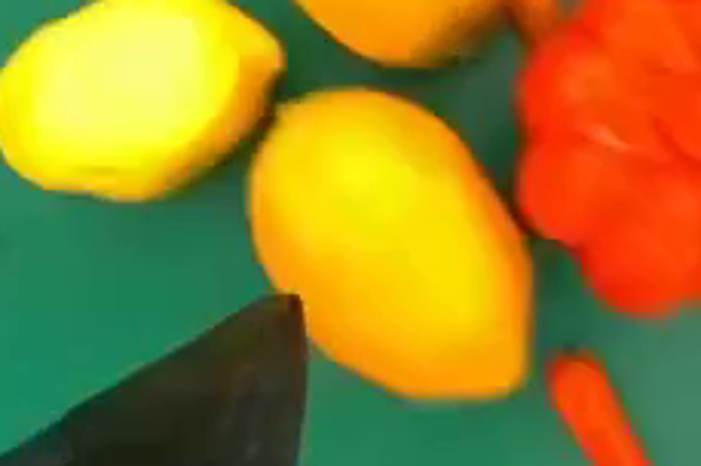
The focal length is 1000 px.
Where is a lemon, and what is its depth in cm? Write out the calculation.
Pixel: (390, 234)
Edge pixels: (391, 93), (391, 390)
Size in pixels = 390 - 93 = 297 px
Real size ~ 6.8 cm
Distance = focal length * real size / size in pixels = 1000 * 6.8 / 297 = 22.9 cm
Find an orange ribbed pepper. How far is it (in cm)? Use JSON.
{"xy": [696, 124], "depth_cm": 20.9}
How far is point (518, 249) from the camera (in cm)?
22.9
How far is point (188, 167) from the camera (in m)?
0.240
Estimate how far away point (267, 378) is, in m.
0.091
